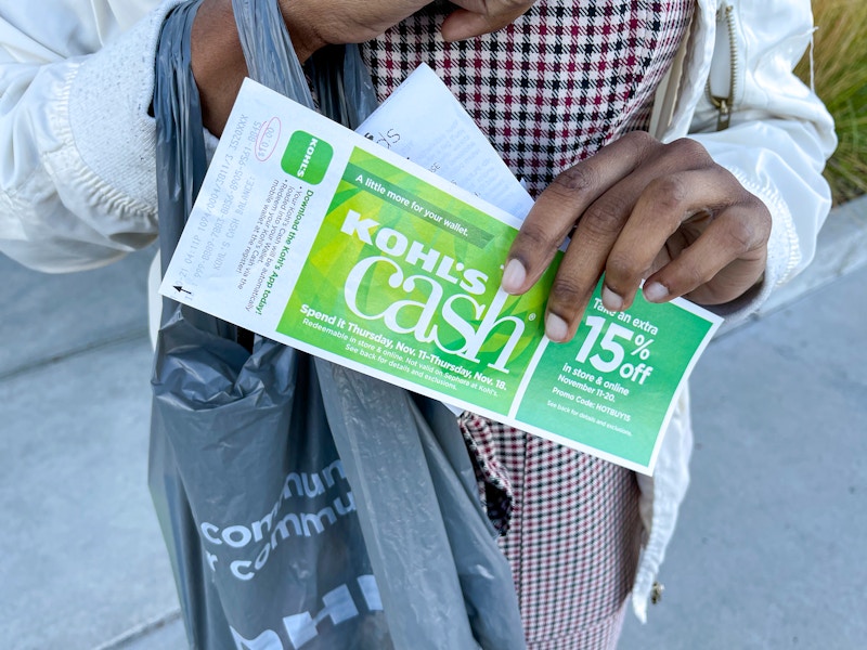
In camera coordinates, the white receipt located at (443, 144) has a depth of nineteen inches.
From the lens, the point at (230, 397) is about twenty inches away.
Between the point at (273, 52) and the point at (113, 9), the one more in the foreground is the point at (273, 52).
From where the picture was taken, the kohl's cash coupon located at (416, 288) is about nineteen inches away.
